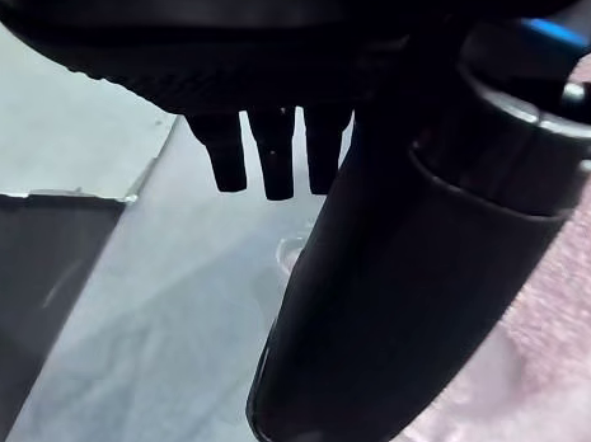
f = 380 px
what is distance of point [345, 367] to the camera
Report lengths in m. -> The camera is 0.077 meters from point [345, 367].
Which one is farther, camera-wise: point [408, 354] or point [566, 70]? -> Point [408, 354], I'd say.
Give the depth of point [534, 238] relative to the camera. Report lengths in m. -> Maybe 0.060 meters.
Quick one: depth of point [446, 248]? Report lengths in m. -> Estimated at 0.059 meters.
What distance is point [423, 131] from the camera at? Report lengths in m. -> Roughly 0.056 meters.
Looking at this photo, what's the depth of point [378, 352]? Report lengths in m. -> Approximately 0.073 meters.
